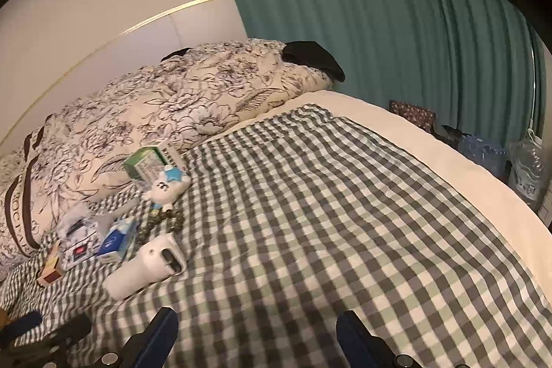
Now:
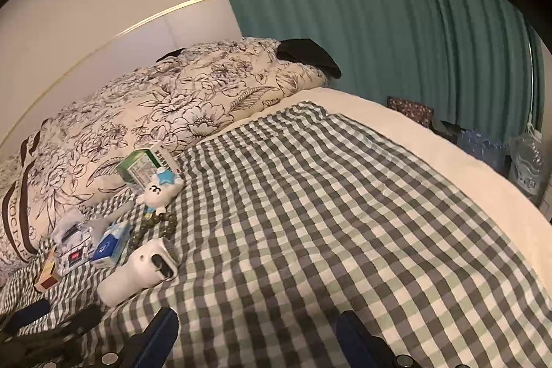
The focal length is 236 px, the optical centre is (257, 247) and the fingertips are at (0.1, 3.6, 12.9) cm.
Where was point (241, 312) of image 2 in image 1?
[250, 305]
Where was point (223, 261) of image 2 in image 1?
[231, 257]
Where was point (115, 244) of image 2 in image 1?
[121, 239]
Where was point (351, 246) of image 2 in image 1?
[356, 244]
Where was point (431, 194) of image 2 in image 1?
[431, 196]
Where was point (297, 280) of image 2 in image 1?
[304, 275]
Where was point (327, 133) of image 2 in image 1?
[332, 136]
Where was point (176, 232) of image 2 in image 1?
[183, 229]
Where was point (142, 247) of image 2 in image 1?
[151, 242]
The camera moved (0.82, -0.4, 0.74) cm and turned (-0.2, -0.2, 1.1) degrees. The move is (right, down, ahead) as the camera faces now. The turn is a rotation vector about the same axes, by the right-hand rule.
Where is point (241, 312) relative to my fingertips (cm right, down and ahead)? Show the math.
Same point in image 1: (250, 305)
Lens distortion: small
Corrected for the turn = (250, 305) rotated by (0.2, 0.2, -1.1) degrees = (252, 304)
Disparity in x = 252 − 241 = 11 px
Pixels from centre = 252 − 257 = -5 px
Depth = (focal length × move right − pixels from centre × move ahead) ÷ disparity = (236 × 0.82 − (-5) × 0.74) ÷ 11 = (193.52 − (-3.7)) ÷ 11 = 197.22 ÷ 11 = 17.9 cm
Right of the camera ≈ -1.3 cm
Down from the camera ≈ 5.1 cm
From the fingertips = (right, down, depth) − fingertips = (-1.3, 5.1, 17.9) − (0.1, 3.6, 12.9) = (-1.4, 1.5, 5.0) cm
Would closing now pinch that exact spot? no
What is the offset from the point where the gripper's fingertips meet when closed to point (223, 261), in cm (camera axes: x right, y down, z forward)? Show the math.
Same point in image 1: (231, 257)
Lens distortion: small
Corrected for the turn = (231, 257) rotated by (0.2, 0.2, -1.1) degrees = (232, 257)
Disparity in x = 232 − 223 = 9 px, too small to triangulate
Depth by eye ≈ 21.7 cm
Right of the camera = (x − centre x) × depth ÷ focal length = (223 − 257) × 21.7 ÷ 236 = -3.1 cm
Down from the camera = (y − centre y) × depth ÷ focal length = (261 − 247) × 21.7 ÷ 236 = 1.3 cm
From the fingertips = (right, down, depth) − fingertips = (-3.1, 1.3, 21.7) − (0.1, 3.6, 12.9) = (-3.2, -2.3, 8.8) cm
Would closing now pinch that exact spot? no
